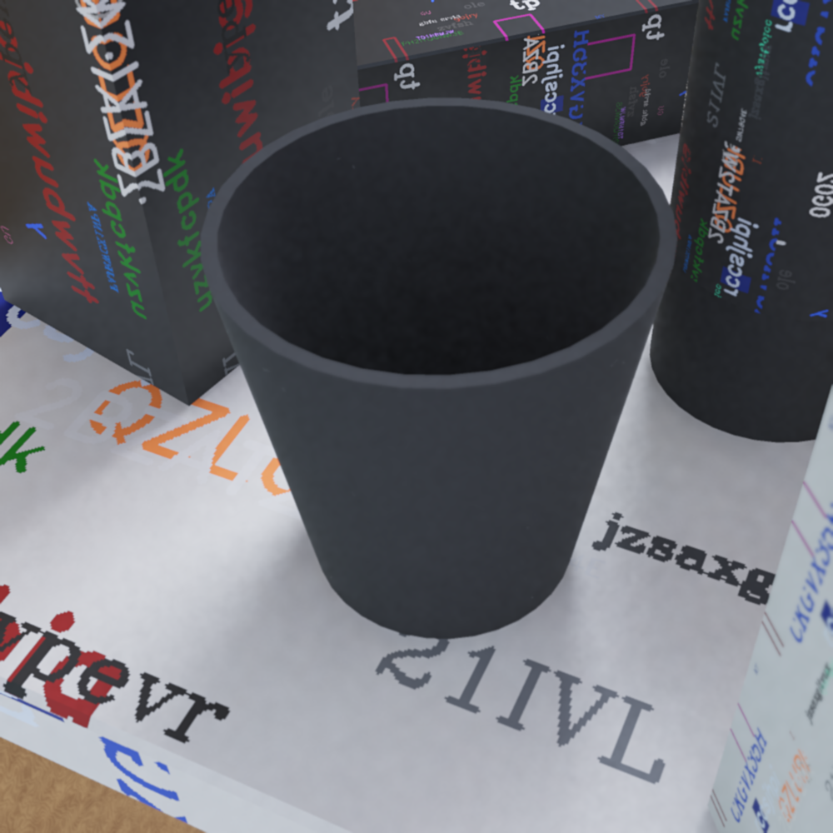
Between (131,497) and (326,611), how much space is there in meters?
0.060

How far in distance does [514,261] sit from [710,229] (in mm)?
45

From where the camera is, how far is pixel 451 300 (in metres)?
0.277

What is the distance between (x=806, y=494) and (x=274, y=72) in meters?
0.175

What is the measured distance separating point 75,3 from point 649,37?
0.625 feet

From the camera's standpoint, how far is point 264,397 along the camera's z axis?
0.219 metres

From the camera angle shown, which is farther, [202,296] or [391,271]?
[202,296]

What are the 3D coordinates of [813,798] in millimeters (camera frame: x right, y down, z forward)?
(60, 58, 184)

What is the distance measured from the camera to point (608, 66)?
37.0cm

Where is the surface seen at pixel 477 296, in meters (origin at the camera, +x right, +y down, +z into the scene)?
(0.014, -0.027, 0.275)

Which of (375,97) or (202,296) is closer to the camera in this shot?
(202,296)

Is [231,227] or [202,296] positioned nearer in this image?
[231,227]

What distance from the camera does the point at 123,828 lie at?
32.59 inches

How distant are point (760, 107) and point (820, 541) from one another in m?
0.111

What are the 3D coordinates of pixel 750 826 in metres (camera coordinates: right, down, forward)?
(0.059, 0.072, 0.213)

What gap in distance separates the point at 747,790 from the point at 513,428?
76mm

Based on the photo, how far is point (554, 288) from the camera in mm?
263

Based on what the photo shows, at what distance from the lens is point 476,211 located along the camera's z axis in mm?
263

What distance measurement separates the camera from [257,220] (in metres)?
0.240

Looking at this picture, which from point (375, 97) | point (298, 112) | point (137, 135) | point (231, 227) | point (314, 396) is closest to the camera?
point (314, 396)

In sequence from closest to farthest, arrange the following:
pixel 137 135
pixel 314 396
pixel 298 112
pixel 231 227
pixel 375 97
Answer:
1. pixel 314 396
2. pixel 231 227
3. pixel 137 135
4. pixel 298 112
5. pixel 375 97

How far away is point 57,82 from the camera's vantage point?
26.1 centimetres

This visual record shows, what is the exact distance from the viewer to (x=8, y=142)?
29.0 centimetres
